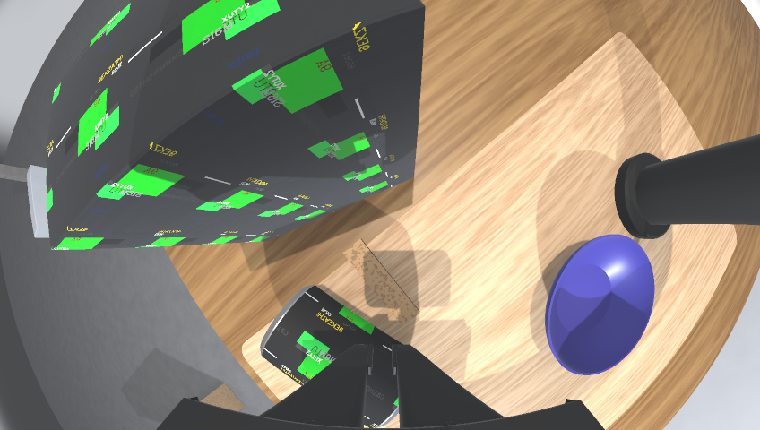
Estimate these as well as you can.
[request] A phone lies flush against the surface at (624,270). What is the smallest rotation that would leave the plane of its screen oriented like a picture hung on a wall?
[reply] 43 deg.
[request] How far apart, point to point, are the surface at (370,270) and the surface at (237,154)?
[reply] 18.1cm.
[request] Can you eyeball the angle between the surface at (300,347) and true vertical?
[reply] 77 deg.
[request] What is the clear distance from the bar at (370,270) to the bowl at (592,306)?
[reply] 10.6cm.
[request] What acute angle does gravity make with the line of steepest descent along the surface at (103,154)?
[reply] 90 deg.
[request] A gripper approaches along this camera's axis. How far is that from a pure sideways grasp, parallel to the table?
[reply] 84 deg.
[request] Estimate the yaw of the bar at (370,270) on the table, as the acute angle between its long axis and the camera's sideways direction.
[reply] 51 deg.
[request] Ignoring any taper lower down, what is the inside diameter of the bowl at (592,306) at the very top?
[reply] 12.2cm.
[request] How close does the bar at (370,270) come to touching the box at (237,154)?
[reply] 3.1cm.
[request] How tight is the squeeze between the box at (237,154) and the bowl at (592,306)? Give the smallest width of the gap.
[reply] 14.1cm.
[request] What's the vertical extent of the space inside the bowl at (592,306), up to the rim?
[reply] 3.8cm.
